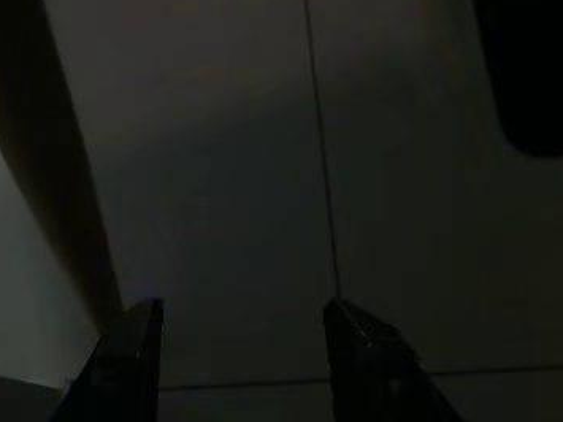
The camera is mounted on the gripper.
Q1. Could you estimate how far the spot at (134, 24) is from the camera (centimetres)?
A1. Estimated at 84.5 centimetres.

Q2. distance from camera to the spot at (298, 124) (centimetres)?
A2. 79.1 centimetres, roughly.

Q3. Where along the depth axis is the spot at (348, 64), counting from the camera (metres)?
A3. 0.814 metres from the camera.

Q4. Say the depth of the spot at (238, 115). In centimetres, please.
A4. It's roughly 79.9 centimetres from the lens.

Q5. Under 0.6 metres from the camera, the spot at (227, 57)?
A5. no

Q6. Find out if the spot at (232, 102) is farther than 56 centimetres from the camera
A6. yes

